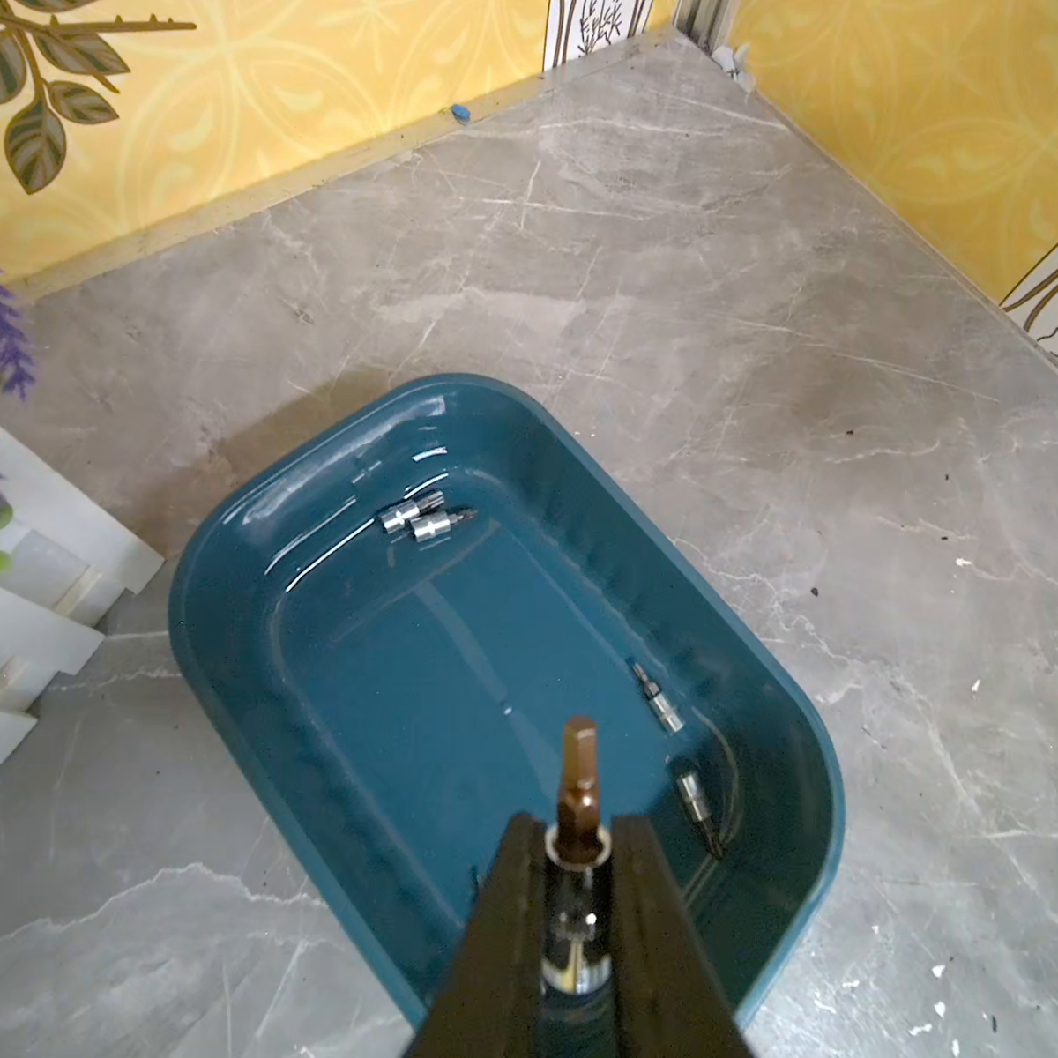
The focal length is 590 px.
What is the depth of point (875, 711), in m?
0.30
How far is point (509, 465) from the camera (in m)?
0.30
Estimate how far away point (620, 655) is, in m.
0.29
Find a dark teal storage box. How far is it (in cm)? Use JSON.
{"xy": [450, 698], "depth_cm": 26.7}
